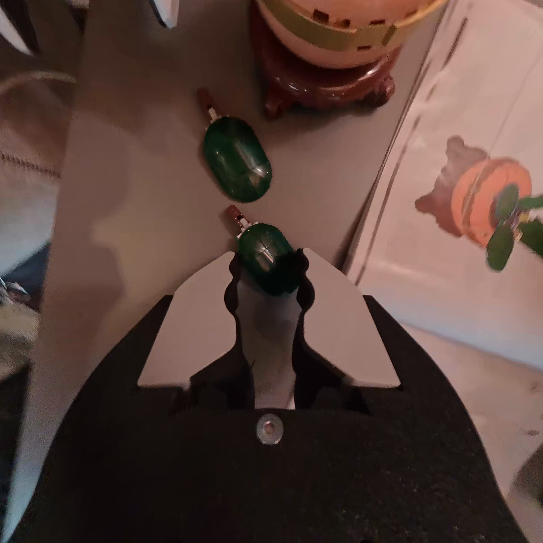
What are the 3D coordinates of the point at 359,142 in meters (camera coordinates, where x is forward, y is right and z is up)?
(0.140, 0.054, 0.079)

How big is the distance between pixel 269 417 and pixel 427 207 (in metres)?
0.151

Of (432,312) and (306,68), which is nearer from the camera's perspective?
(306,68)

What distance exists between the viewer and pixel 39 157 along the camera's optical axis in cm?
17.5

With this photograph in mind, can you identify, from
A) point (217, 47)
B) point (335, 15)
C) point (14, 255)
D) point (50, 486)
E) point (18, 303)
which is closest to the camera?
point (50, 486)

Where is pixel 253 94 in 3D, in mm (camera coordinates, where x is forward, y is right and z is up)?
(135, -11, 105)

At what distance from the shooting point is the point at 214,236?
146 mm

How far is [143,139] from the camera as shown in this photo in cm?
13.7

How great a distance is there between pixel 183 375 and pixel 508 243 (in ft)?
0.645

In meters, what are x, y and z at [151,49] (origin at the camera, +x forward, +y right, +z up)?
(0.131, -0.069, 0.128)

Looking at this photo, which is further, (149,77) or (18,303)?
(18,303)

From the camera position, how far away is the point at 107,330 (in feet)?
0.497

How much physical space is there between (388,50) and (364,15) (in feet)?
0.088

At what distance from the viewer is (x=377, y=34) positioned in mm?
78

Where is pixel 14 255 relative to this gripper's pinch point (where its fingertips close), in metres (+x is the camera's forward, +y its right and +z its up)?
(0.071, -0.240, 0.005)

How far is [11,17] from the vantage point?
0.080 meters

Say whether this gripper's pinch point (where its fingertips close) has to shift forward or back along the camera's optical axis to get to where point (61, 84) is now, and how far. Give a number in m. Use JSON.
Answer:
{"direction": "forward", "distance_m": 0.030}

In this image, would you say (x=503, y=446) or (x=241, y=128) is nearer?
(x=241, y=128)

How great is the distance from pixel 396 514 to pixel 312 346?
0.038 meters

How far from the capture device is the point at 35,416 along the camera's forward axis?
15.8 centimetres

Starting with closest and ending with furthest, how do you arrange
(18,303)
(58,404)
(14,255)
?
(58,404)
(14,255)
(18,303)

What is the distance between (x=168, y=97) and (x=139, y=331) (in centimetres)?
13.7

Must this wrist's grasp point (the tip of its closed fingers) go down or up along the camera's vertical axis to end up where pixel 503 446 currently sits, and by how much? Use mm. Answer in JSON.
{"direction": "down", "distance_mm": 137}

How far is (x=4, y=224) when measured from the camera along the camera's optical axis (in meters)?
0.187

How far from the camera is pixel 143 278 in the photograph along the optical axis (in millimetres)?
148

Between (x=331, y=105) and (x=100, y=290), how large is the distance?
176 mm

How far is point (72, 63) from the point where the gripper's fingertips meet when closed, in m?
0.212
